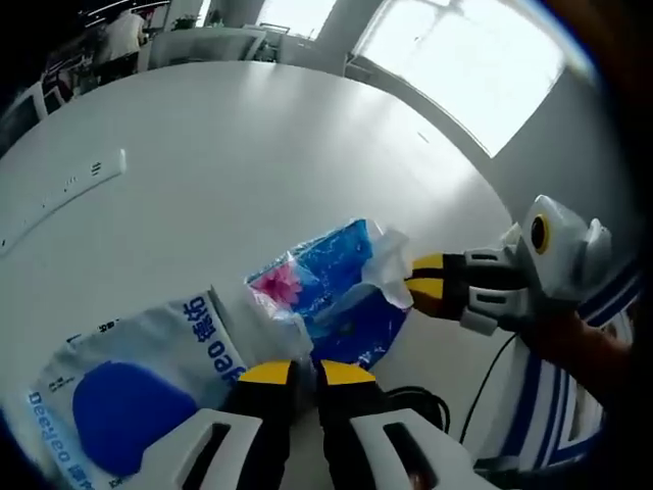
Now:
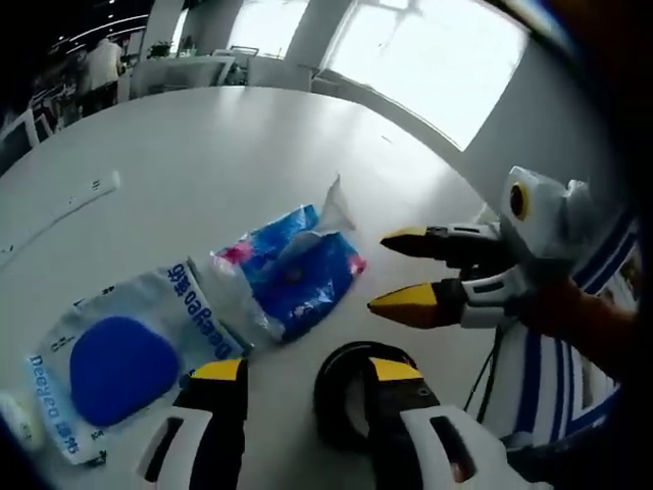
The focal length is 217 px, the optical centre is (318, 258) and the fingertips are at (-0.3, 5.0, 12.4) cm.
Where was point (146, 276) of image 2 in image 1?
[155, 311]
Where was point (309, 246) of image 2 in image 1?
[365, 295]
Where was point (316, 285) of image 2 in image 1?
[372, 338]
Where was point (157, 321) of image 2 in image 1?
[171, 369]
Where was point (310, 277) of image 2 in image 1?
[365, 328]
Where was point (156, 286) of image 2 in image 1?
[168, 323]
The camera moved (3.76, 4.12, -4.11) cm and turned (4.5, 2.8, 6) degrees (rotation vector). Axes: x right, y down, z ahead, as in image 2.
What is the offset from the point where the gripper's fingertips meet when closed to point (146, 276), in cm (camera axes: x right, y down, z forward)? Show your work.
In image 1: (155, 311)
Lens distortion: too large to triangulate
Depth ~ 14.6 cm
Right of the camera ~ -15.1 cm
Down from the camera ~ 1.6 cm
From the fingertips = (right, down, depth) - fingertips = (-15.1, 1.6, 14.6) - (-0.3, 5.0, 12.4) = (-14.8, -3.4, 2.2) cm
Would closing now pinch that exact spot? no
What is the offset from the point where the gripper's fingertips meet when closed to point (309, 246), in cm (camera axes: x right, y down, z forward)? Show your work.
In image 1: (365, 295)
Lens distortion: small
With the camera's turn undone = (365, 295) rotated by (-4.5, -2.8, -6) degrees = (359, 308)
Parallax in y = 308 - 246 = 62 px
Pixels from centre = 308 - 258 = 50 px
Depth = (focal length * move down - pixels from centre * move ahead) / parallax = (217 * 4.12 - 50 * (-4.11)) / 62 = (894.04 - (-205.5)) / 62 = 1099.54 / 62 = 17.7 cm
Right of the camera = (x - centre x) * depth / focal length = (309 - 318) * 17.7 / 217 = -0.7 cm
Down from the camera = (y - centre y) * depth / focal length = (246 - 258) * 17.7 / 217 = -1.0 cm
From the fingertips = (right, down, depth) - fingertips = (-0.7, -1.0, 17.7) - (-0.3, 5.0, 12.4) = (-0.4, -6.0, 5.3) cm
Would closing now pinch that exact spot? no
